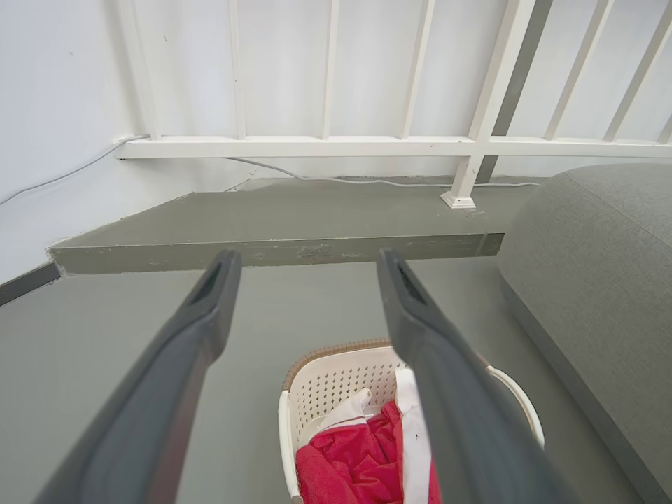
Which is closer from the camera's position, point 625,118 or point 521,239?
point 521,239

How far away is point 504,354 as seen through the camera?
2.214 ft

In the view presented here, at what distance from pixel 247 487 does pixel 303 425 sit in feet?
0.361

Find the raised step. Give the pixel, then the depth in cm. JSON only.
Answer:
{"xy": [269, 237], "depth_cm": 77.8}

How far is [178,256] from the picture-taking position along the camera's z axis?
29.06 inches

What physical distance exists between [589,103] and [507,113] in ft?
0.743

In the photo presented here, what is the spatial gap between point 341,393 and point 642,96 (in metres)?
1.078

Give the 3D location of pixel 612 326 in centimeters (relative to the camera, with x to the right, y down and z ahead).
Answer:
(36.0, 9.7, 48.3)

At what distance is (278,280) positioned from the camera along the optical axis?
30.34 inches

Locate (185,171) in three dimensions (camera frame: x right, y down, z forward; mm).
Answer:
(-395, -212, 864)

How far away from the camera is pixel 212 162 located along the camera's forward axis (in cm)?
91.3

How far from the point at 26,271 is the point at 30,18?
0.479m

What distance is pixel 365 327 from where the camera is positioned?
0.694 metres

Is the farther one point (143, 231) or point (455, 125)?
point (455, 125)

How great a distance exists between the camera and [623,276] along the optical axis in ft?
1.561

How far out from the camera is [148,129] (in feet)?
2.300

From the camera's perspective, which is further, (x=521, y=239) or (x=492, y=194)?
(x=492, y=194)

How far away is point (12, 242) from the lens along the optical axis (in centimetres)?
59.3
